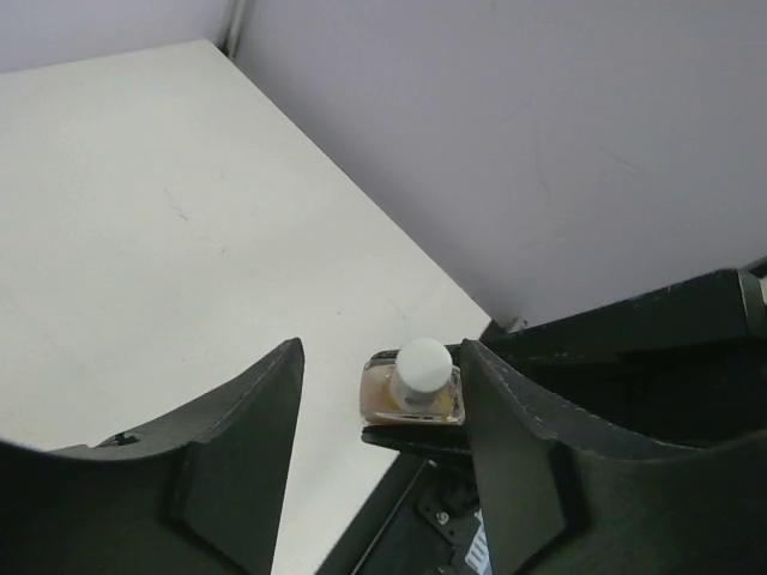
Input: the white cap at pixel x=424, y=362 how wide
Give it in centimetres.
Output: It's about 1.5 cm across.
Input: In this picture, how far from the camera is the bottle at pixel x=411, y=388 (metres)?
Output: Estimated at 0.131 m.
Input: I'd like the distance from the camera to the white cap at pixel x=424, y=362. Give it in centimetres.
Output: The white cap at pixel x=424, y=362 sits about 13.2 cm away.
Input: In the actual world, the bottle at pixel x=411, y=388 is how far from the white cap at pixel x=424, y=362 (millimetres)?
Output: They're about 8 mm apart.
